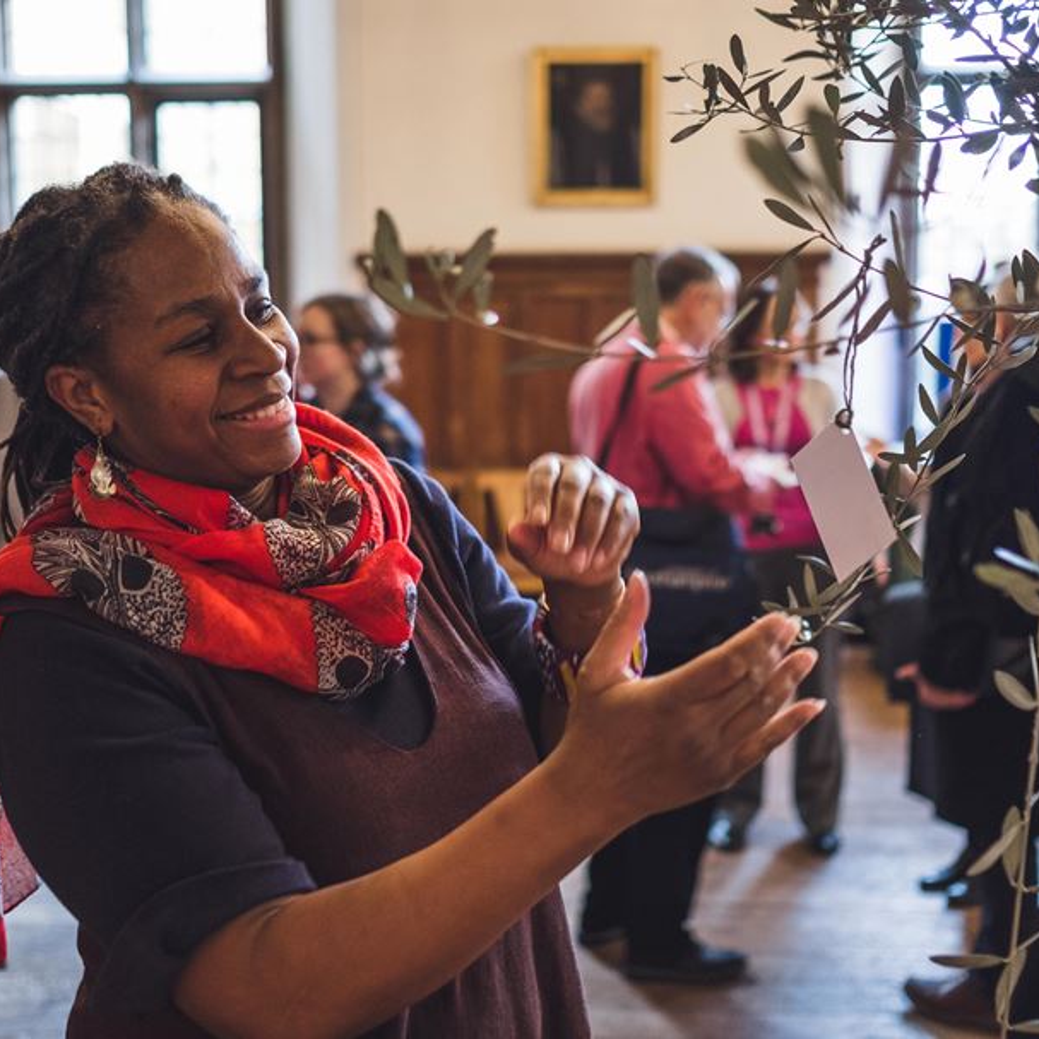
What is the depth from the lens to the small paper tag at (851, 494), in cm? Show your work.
Opposite edges: (819, 432), (870, 563)
Physical size parallel to the image plane ≈ 9.3 cm
Size in pixels = √((870 - 819)² + (563 - 432)²) = 141 px
Focal length ≈ 1510 px
Depth = focal length × physical size / size in pixels = 1510 × 9.3 / 141 = 99.6 cm
